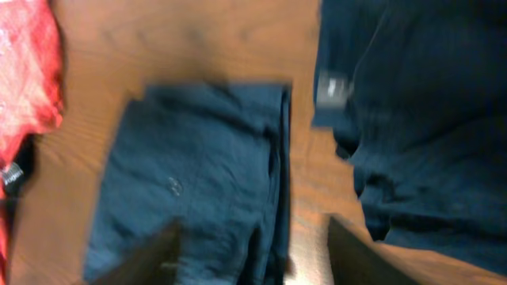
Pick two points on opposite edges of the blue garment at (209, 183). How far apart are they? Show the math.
Physical size ≈ 25.2 cm
Opposite edges: (101, 183), (287, 184)
Size in pixels = √((287 − 101)² + (184 − 183)²) = 186 px
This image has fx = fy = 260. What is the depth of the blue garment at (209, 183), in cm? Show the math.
Distance = focal length × physical size ÷ size in pixels = 260 × 25.2 ÷ 186 = 35.2 cm
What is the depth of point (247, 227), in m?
0.286
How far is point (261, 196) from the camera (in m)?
0.291
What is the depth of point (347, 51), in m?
0.275
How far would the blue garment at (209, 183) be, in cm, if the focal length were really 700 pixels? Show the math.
Distance = focal length × physical size ÷ size in pixels = 700 × 25.2 ÷ 186 = 94.8 cm
